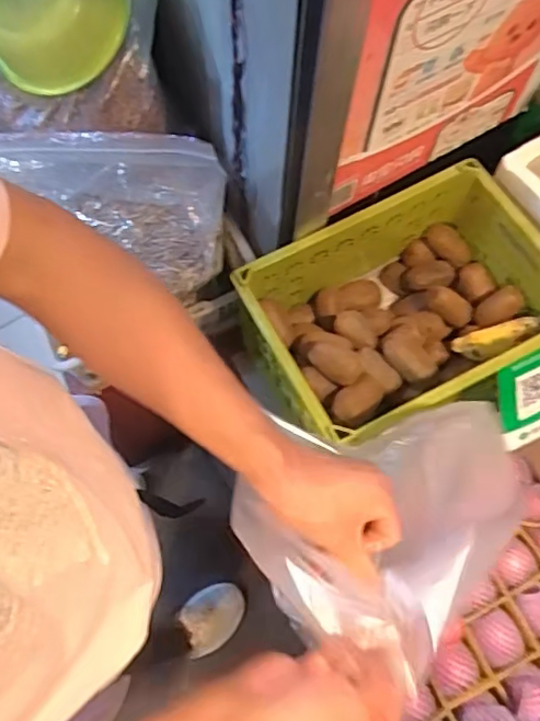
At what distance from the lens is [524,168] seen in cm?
95.2

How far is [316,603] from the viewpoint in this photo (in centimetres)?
49.3

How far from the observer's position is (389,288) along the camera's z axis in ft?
3.716

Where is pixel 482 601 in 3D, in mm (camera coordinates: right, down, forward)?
(335, 379, 1038)

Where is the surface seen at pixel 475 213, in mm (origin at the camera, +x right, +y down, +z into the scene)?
(327, -236, 1011)

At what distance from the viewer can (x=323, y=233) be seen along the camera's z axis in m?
0.912

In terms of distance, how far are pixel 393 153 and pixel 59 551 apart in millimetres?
778

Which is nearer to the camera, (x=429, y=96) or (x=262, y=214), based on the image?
(x=429, y=96)

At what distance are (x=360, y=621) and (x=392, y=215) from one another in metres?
0.660

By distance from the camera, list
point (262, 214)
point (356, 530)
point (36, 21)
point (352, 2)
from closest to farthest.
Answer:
point (356, 530)
point (352, 2)
point (36, 21)
point (262, 214)

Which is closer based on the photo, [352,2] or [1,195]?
[1,195]

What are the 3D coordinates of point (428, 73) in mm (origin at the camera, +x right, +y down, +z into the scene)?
(211, -381, 831)

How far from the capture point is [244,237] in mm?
1058

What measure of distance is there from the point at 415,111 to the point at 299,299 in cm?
34.3

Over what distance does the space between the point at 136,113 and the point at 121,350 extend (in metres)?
0.561

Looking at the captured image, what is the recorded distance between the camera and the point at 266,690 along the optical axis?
44.3cm

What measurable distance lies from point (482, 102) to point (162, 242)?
57.0 centimetres

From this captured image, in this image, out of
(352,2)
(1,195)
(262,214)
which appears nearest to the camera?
(1,195)

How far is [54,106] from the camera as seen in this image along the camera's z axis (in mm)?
836

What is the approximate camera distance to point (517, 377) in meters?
0.877

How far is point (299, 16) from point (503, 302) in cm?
54.5

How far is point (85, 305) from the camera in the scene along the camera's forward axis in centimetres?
42.4

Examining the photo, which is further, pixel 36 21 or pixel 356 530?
pixel 36 21
